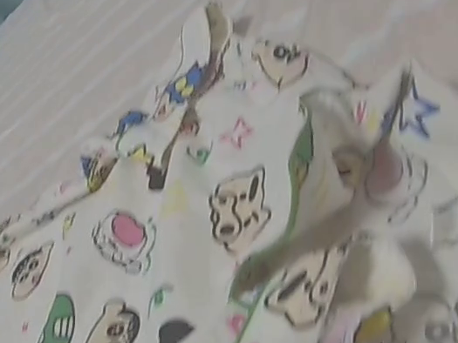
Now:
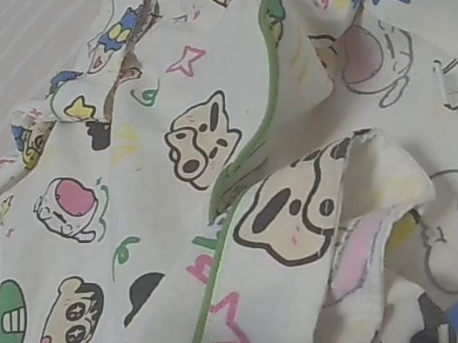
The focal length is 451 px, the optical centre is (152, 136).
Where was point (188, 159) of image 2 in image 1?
[226, 223]
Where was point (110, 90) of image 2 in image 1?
[169, 142]
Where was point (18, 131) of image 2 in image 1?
[86, 160]
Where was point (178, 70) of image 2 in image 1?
[229, 141]
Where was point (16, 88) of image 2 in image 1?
[89, 105]
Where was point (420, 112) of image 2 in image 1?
[418, 237]
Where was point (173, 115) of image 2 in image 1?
[219, 179]
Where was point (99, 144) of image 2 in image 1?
[155, 186]
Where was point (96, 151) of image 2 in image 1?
[151, 191]
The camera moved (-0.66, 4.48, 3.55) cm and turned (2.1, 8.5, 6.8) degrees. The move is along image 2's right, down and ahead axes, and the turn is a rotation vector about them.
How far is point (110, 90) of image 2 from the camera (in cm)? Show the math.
Match in image 1: (169, 142)
Lens distortion: small
Without the rotation = (169, 142) rotated by (-2.1, -8.5, -6.8) degrees = (104, 161)
Disparity in y = 161 - 90 = 71 px
Pixels from centre = 161 - 136 = 25 px
Depth = (focal length * move down - pixels from centre * move ahead) / disparity = (451 * 4.48 - 25 * 3.55) / 71 = (2020.48 - 88.75) / 71 = 1931.73 / 71 = 27.2 cm
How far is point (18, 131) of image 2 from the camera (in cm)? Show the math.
Match in image 1: (86, 160)
Lens distortion: small
Without the rotation = (86, 160) rotated by (-2.1, -8.5, -6.8) degrees = (20, 190)
Disparity in y = 190 - 131 = 59 px
Pixels from centre = 190 - 136 = 54 px
Depth = (focal length * move down - pixels from centre * move ahead) / disparity = (451 * 4.48 - 54 * 3.55) / 59 = (2020.48 - 191.7) / 59 = 1828.78 / 59 = 31.0 cm
